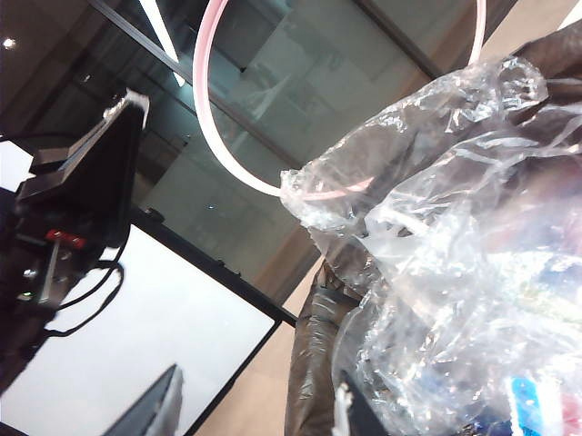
Depth to pixel (526,71), please.
Answer:
17.8cm
From this vantage point, how far off is pixel (335,312)?
Answer:
24.0cm
Next, the distance between pixel (219,100) and pixel (526,71).
Answer:
266.4cm
